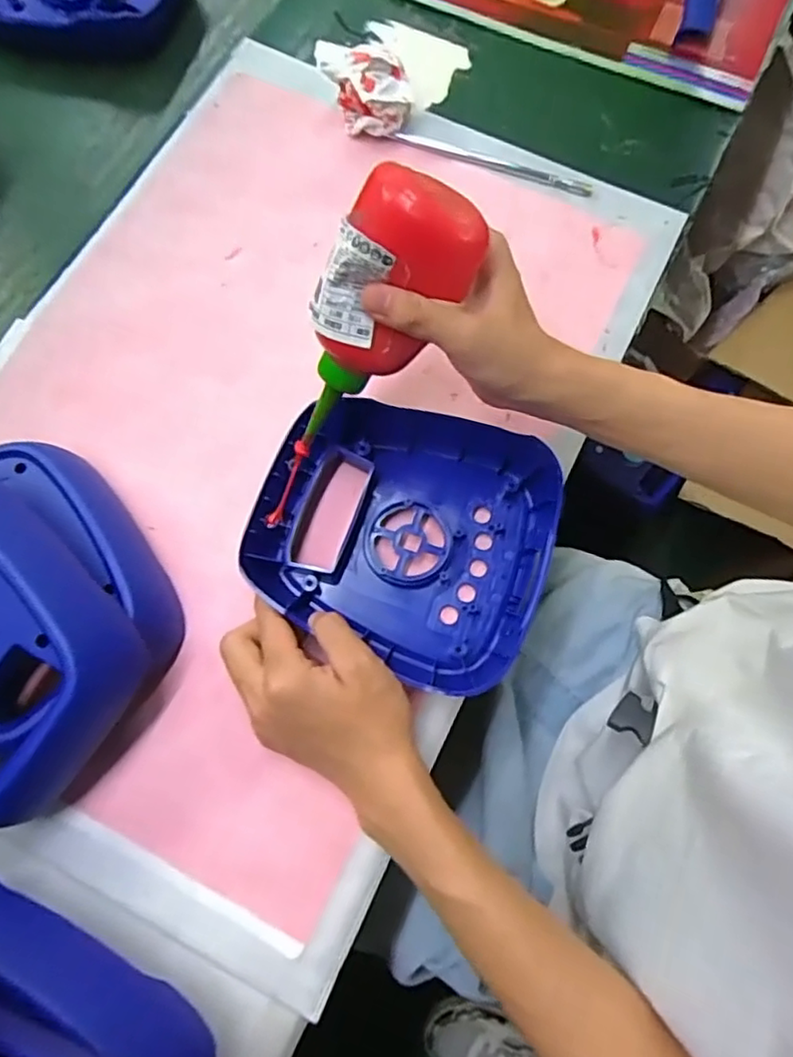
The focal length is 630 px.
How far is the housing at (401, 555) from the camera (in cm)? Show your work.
Edge pixels: (255, 503), (545, 581)
True span ≈ 19.3 cm
Span in pixels = √((545 - 255)² + (581 - 503)²) = 300 px
Depth = focal length × true span / span in pixels = 630 × 19.3 / 300 = 40.5 cm
